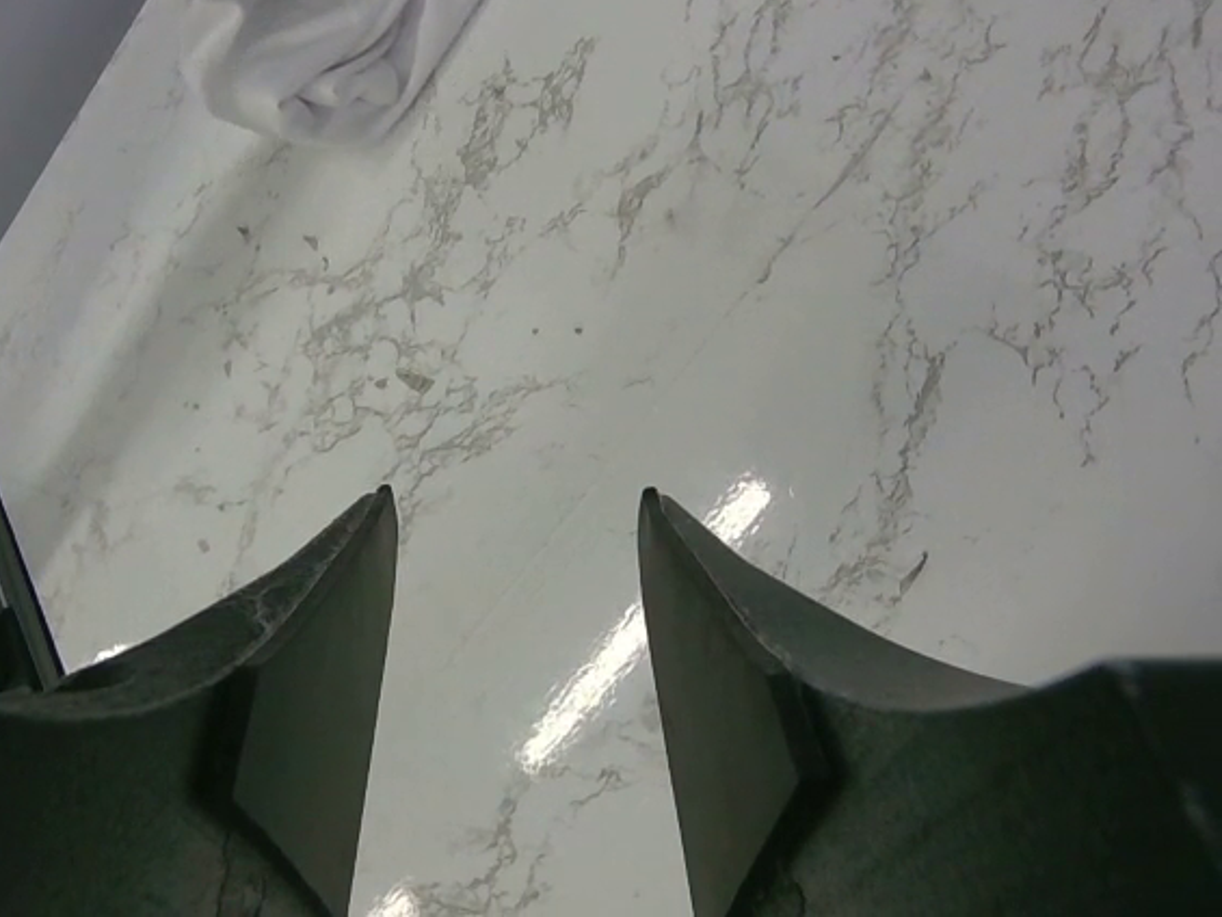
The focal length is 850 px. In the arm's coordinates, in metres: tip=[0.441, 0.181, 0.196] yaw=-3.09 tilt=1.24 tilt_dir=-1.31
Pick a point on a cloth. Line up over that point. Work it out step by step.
Cloth: pixel (321, 52)
Where the gripper would land: (785, 595)
Error right in the image ~ -0.202 m
Error up in the image ~ 0.288 m
Image right, in the arm's axes = (cos(yaw), sin(yaw)) = (cos(-3.09), sin(-3.09)) = (-0.999, -0.052)
Image up, in the arm's axes = (-sin(yaw), cos(yaw)) = (0.052, -0.999)
Move = error right * image right + error up * image up = -0.202 * (-0.999, -0.052) + 0.288 * (0.052, -0.999) = (0.217, -0.277) m
Target = tip + move = (0.441, 0.181) + (0.217, -0.277) = (0.658, -0.096) m
Length of the move = sqrt(0.217**2 + (-0.277)**2) = 0.352 m
Lined up before moving (within 0.02 m)? 0.352 >= 0.02, so no
